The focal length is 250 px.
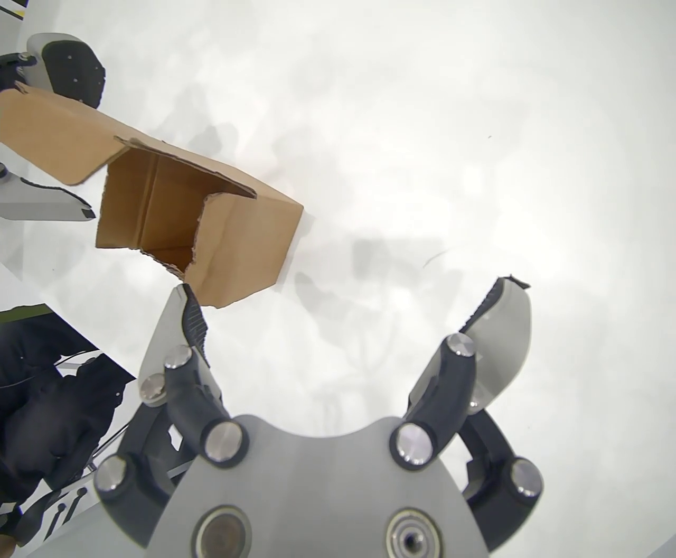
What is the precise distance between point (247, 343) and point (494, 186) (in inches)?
10.51

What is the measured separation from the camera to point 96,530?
28.4cm

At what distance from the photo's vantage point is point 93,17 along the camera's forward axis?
260mm

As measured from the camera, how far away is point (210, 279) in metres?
0.150

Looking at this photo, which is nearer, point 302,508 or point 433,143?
point 302,508

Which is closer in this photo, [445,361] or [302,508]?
[302,508]

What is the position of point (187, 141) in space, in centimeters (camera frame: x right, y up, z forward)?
(-13.6, 13.1, 24.9)

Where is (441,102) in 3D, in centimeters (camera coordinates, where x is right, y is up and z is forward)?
(8.9, 12.8, 18.2)

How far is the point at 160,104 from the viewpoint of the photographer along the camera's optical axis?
0.252 metres

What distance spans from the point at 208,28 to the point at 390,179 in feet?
0.738

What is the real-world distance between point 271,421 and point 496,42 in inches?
15.61

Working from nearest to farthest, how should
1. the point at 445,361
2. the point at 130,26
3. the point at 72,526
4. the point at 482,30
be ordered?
the point at 445,361
the point at 482,30
the point at 130,26
the point at 72,526

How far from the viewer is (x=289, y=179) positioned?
0.227 m

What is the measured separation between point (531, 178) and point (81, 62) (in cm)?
33.3

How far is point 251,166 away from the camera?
23.5 cm

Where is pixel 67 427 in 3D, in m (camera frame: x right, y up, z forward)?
(-0.623, -0.378, 0.578)

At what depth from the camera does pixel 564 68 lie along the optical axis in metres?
0.154

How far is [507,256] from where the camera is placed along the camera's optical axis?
0.613 ft

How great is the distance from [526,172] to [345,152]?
0.455 ft

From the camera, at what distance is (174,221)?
20.0 centimetres

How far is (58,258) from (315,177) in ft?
1.284

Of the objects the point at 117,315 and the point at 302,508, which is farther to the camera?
the point at 117,315

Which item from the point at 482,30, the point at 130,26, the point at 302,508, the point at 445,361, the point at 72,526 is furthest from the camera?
the point at 72,526
